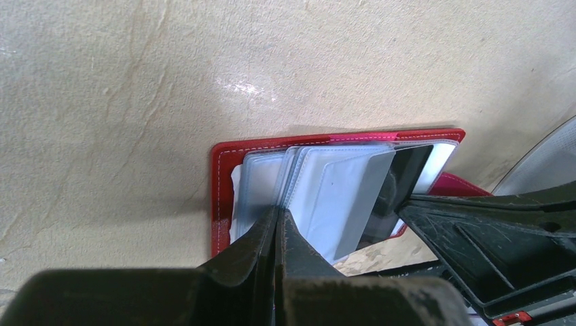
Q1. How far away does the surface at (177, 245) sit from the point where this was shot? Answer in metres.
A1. 0.15 m.

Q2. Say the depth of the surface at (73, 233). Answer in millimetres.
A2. Close to 119 mm.

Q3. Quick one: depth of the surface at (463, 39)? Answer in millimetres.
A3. I'd estimate 147 mm.

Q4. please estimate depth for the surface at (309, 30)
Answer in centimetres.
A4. I'd say 11 cm.

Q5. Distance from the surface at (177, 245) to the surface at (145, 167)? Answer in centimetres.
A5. roughly 5 cm

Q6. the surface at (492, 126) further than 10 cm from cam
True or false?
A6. True.

